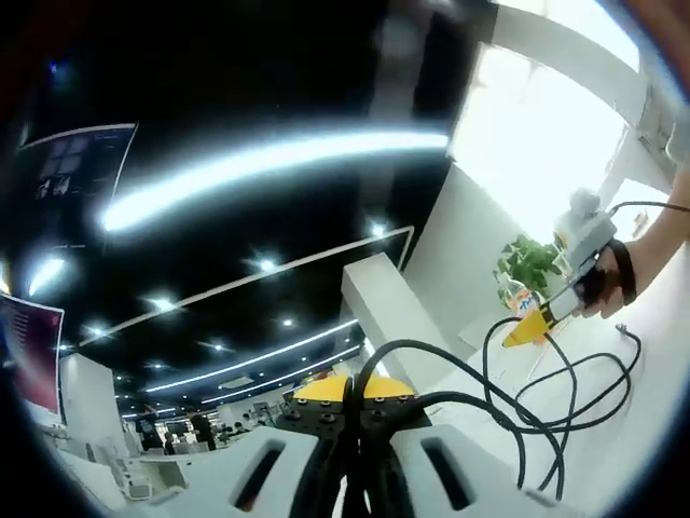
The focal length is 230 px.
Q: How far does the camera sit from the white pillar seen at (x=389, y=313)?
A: 2.89 meters
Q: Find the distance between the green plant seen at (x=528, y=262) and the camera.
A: 0.69 meters
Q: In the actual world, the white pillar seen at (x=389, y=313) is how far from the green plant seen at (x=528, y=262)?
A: 2.30 meters
